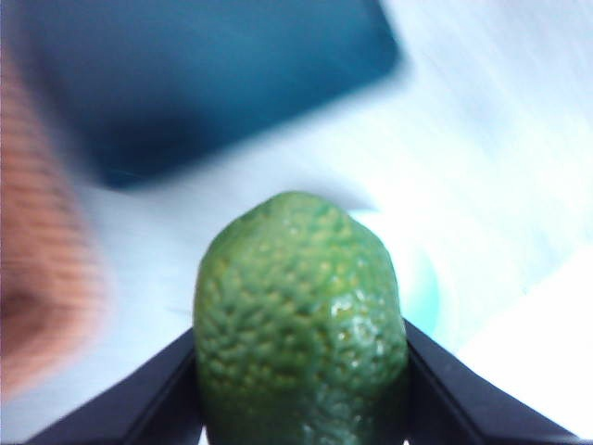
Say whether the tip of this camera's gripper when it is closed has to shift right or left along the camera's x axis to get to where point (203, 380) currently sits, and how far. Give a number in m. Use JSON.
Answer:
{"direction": "left", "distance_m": 0.022}

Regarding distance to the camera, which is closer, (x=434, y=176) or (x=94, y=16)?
(x=94, y=16)

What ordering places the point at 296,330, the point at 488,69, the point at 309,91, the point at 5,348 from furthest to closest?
1. the point at 488,69
2. the point at 309,91
3. the point at 5,348
4. the point at 296,330

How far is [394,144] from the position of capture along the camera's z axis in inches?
14.13

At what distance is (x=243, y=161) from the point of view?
0.307 meters

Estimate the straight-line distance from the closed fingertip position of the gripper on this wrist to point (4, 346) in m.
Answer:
0.176

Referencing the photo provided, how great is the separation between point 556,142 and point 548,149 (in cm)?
1.6

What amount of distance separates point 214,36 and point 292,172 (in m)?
0.112

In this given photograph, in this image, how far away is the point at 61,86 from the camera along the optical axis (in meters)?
0.265

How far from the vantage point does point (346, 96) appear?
13.54 inches

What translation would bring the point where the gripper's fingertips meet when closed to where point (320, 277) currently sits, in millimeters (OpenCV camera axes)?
(2, -19, -43)

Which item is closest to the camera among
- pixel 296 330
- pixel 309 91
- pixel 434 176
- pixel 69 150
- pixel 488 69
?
pixel 296 330

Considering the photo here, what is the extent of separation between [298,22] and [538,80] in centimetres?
26.4

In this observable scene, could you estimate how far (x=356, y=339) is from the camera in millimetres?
80

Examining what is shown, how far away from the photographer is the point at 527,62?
16.88 inches

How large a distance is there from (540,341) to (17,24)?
0.488 metres

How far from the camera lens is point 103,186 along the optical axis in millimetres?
269

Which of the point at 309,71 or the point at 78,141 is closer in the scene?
the point at 78,141

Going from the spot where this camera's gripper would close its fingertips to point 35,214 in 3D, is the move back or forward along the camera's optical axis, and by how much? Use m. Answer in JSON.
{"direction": "forward", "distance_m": 0.086}

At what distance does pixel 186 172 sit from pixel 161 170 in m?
0.016

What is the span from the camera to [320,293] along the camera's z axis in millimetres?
79

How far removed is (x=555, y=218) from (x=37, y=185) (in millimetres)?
439

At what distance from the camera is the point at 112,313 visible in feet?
0.873

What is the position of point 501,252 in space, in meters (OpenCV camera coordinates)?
(0.184, 0.027, 0.392)

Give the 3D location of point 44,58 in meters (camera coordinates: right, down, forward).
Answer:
(-0.161, -0.102, 0.262)

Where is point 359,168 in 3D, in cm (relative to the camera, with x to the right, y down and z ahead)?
(4.5, -4.5, 34.4)

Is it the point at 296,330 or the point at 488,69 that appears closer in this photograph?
the point at 296,330
